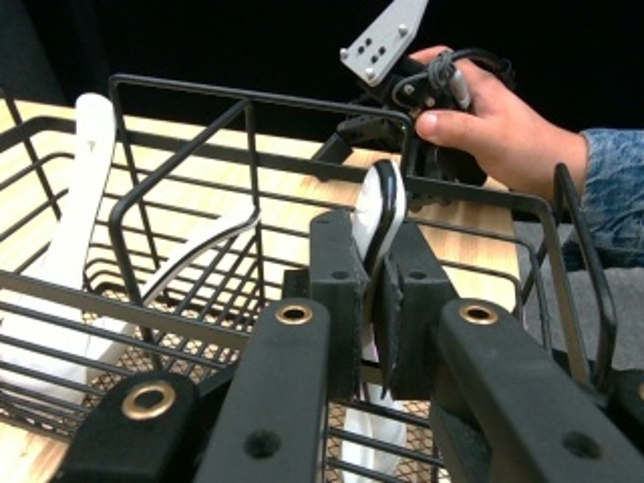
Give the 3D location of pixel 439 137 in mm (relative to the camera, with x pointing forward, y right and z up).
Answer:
(273, 74, 65)

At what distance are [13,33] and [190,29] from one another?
1.818 feet

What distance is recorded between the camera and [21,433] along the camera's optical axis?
210 mm

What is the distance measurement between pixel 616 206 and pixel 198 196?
1.040 feet

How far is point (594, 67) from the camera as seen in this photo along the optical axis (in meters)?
0.771

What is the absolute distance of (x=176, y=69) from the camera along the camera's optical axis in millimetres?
1098

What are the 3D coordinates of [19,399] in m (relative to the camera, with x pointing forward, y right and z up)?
(0.178, -0.124, -0.065)

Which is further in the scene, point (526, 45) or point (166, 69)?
point (166, 69)

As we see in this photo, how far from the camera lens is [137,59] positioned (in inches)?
44.77

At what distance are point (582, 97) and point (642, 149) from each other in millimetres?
633

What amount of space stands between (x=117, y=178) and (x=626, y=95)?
2.794ft

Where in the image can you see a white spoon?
(383, 206)

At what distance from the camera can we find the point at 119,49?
1.145 metres

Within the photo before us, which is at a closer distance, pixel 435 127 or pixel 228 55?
pixel 435 127

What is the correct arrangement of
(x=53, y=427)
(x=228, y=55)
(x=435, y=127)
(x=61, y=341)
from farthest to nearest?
1. (x=228, y=55)
2. (x=435, y=127)
3. (x=53, y=427)
4. (x=61, y=341)

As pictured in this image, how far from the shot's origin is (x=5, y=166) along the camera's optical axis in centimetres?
40.2

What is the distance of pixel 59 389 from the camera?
0.554 feet

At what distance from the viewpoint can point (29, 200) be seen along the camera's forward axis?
1.184 feet
